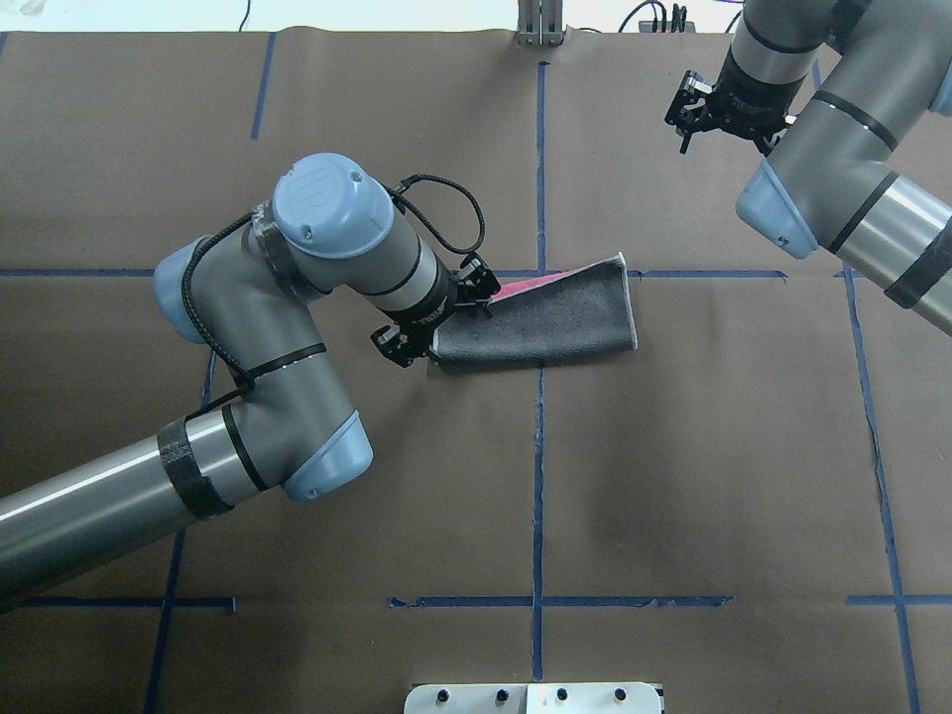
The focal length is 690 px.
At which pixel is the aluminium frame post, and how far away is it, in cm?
(539, 22), 99.2 cm
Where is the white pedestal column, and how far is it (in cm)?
(530, 697), 68.8 cm
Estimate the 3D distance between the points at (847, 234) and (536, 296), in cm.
43.3
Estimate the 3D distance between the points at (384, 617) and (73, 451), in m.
0.417
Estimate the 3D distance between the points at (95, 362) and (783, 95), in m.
0.837
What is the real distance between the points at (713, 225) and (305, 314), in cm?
56.9
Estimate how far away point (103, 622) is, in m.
0.738
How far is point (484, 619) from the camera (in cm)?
74.9
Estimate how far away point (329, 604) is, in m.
0.756
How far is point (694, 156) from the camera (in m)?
0.967
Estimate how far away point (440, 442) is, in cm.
81.7
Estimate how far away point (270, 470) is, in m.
0.536
